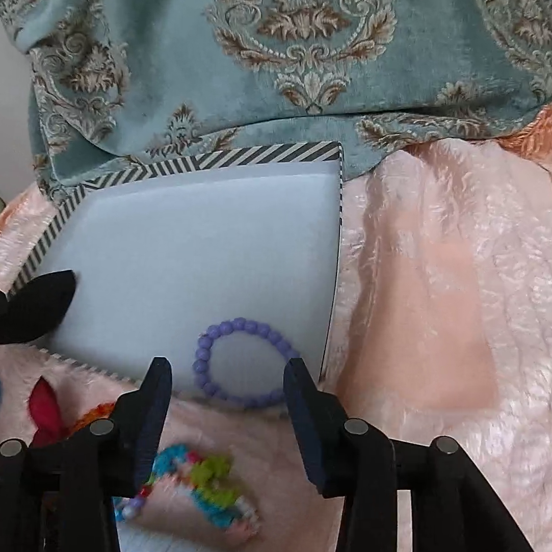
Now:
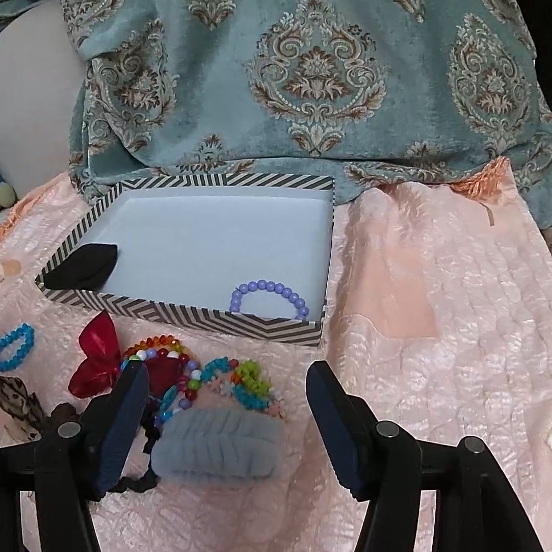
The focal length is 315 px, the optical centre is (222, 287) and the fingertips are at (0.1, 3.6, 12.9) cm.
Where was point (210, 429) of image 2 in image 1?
out of view
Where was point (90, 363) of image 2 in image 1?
[42, 434]
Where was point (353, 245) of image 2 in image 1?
[375, 248]
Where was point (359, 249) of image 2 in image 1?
[382, 256]
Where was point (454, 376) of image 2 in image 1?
[510, 465]
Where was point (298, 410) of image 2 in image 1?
[276, 526]
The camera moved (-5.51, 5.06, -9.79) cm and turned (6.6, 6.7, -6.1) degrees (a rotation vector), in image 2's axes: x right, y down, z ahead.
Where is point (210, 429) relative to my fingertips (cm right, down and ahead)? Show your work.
Same point in image 1: out of view, so can't triangulate
Estimated depth ≈ 17.9 cm
Right of the camera ≈ -0.8 cm
Down from the camera ≈ 8.7 cm
From the fingertips = (right, down, depth) − fingertips = (-0.8, 8.7, 17.9) − (0.1, 3.6, 12.9) = (-0.9, 5.1, 5.0) cm
Is that point where the fingertips would close? no
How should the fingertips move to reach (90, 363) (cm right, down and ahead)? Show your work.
Same point in image 1: (42, 434)
Lens distortion: too large to triangulate
Estimated depth ≈ 26.0 cm
Right of the camera ≈ -11.8 cm
Down from the camera ≈ 6.8 cm
From the fingertips = (right, down, depth) − fingertips = (-11.8, 6.8, 26.0) − (0.1, 3.6, 12.9) = (-11.9, 3.2, 13.1) cm
Is that point where the fingertips would close? no
